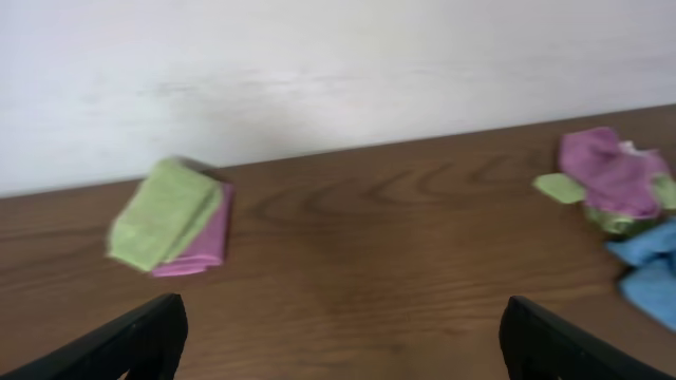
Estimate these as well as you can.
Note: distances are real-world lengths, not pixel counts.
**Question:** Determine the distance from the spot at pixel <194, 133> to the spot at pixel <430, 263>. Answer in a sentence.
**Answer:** The distance is about 0.440 m.

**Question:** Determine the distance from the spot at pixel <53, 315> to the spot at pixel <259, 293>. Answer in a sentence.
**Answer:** The distance is about 0.276 m.

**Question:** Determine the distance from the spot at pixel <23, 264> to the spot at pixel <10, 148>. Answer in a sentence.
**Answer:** The distance is about 0.177 m.

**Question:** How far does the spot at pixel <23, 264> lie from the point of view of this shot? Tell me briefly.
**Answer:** 0.495 m, roughly.

